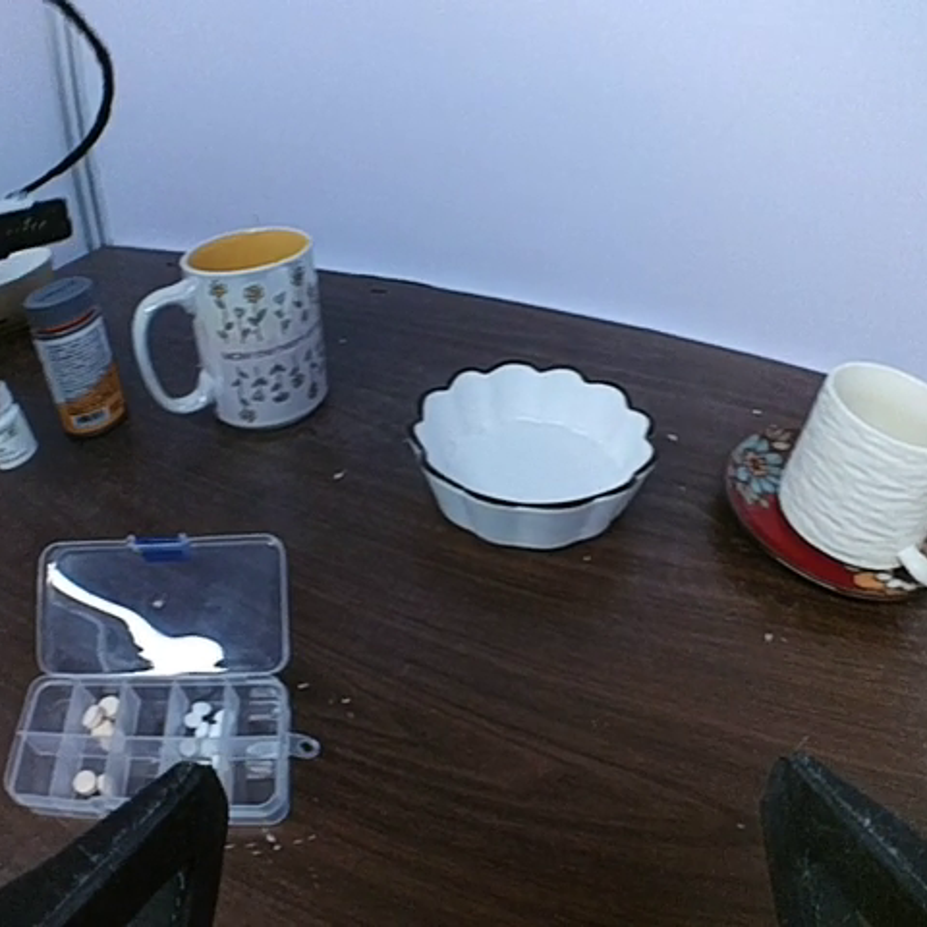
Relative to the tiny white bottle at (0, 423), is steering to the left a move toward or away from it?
Toward

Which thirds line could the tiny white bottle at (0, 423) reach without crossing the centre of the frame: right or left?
Left

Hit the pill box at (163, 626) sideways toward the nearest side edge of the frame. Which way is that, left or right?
Left

